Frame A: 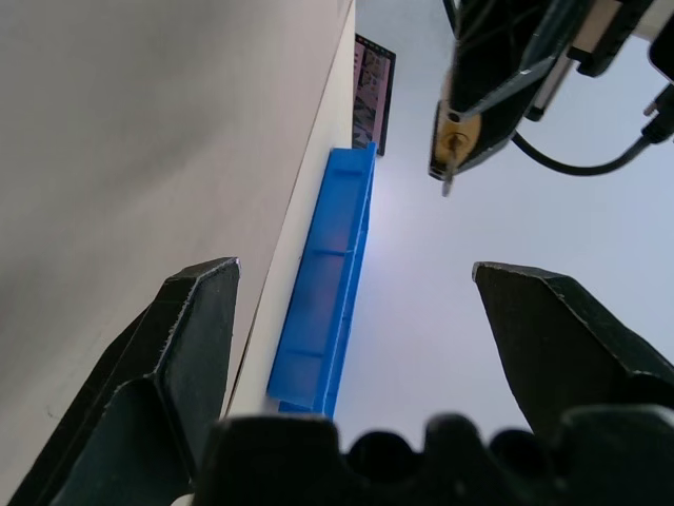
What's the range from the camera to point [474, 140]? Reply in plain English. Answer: The range from the camera to point [474, 140] is 10.2 centimetres.
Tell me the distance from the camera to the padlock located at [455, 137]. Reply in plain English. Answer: The padlock located at [455, 137] has a depth from the camera of 10.2 centimetres.
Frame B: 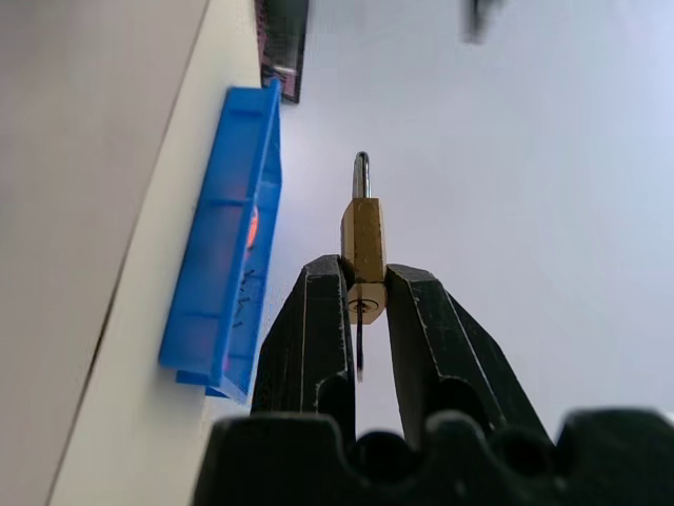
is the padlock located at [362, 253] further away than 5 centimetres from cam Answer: Yep.
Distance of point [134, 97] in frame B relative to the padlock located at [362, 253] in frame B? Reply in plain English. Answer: The distance separating the padlock located at [362, 253] in frame B and point [134, 97] in frame B is roughly 23.0 centimetres.
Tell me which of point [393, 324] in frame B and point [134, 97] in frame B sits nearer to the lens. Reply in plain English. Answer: In the depth comparison of point [393, 324] in frame B and point [134, 97] in frame B, the closer one is point [393, 324] in frame B.
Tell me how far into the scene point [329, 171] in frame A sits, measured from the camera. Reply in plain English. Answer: From the lens, point [329, 171] in frame A is about 51.6 centimetres away.
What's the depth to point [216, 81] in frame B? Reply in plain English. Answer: Measured from the camera, point [216, 81] in frame B is 42.5 centimetres away.
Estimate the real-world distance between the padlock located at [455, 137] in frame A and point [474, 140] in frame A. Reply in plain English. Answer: The vector from the padlock located at [455, 137] in frame A to point [474, 140] in frame A has a length of 0.5 centimetres.
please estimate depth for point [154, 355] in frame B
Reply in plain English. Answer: Point [154, 355] in frame B is at a depth of 34.7 centimetres.
